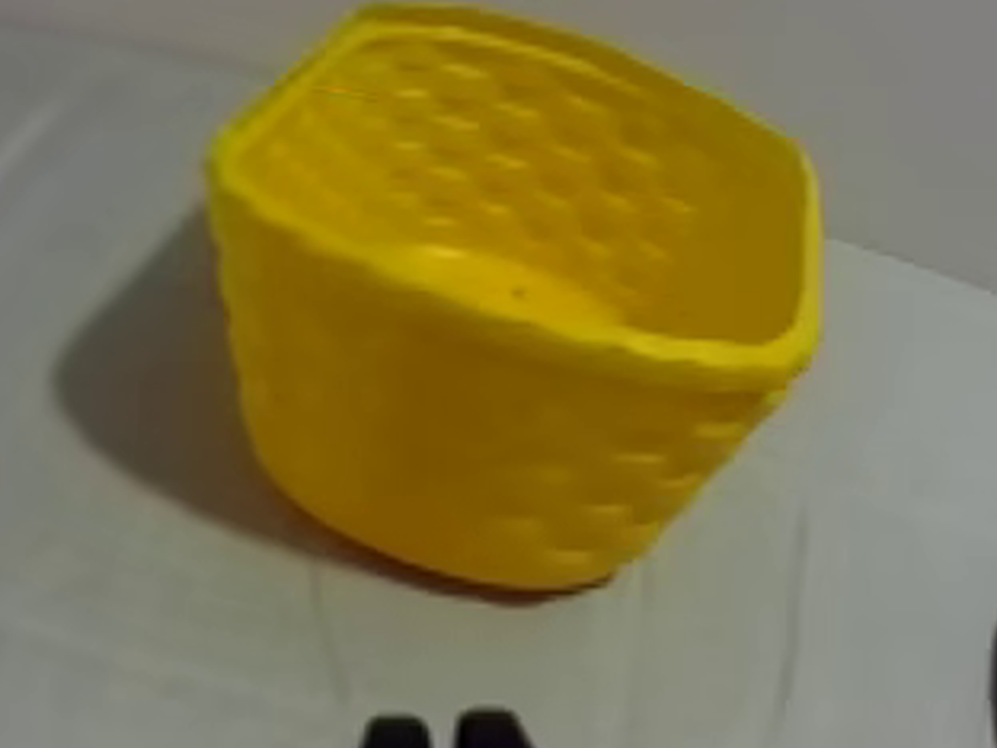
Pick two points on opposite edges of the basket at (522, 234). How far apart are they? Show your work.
True size ≈ 17.4 cm
Edges: (211, 162), (752, 423)
Size in pixels = √((752 − 211)² + (423 − 162)²) = 601 px
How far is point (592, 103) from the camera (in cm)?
50.4
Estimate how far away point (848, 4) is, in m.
0.604
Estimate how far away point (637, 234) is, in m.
0.526
